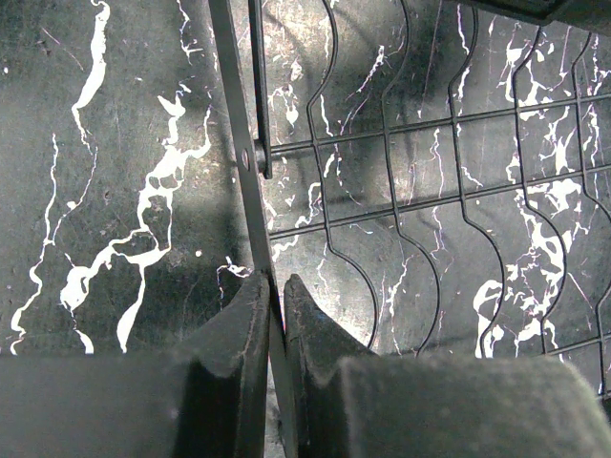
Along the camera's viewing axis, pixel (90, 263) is seven inches out.
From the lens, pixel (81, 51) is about seven inches away.
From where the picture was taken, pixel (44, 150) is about seven inches away.
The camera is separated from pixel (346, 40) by eight inches.
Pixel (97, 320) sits seven inches from the camera.
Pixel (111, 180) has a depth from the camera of seven inches.
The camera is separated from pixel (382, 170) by nine inches.
